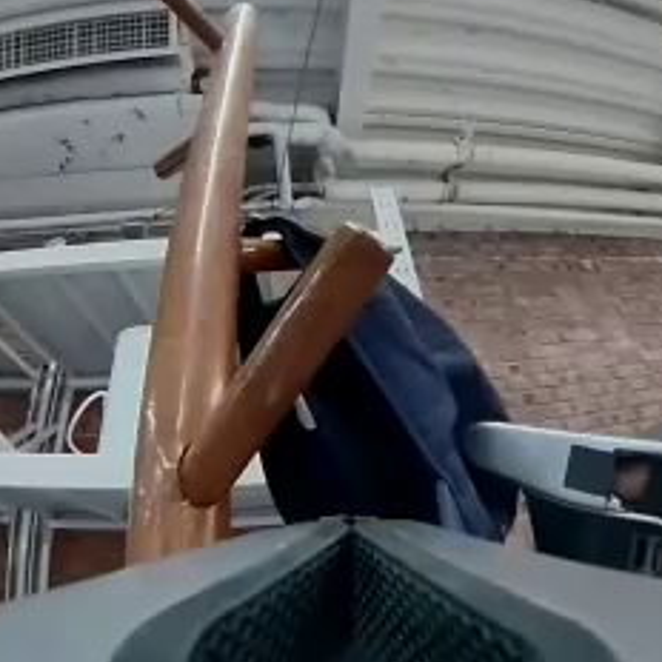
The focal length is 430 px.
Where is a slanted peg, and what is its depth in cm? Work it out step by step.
Location: (286, 343)
Edge pixels: (252, 349), (307, 389)
Size in the image = √((307 - 252)² + (389 - 349)²) = 68 px
True size ≈ 1.8 cm
Depth = focal length · true size / size in the image = 430 · 1.8 / 68 = 11.4 cm
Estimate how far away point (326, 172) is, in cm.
157.8
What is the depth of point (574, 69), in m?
1.58
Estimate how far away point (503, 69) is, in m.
1.58
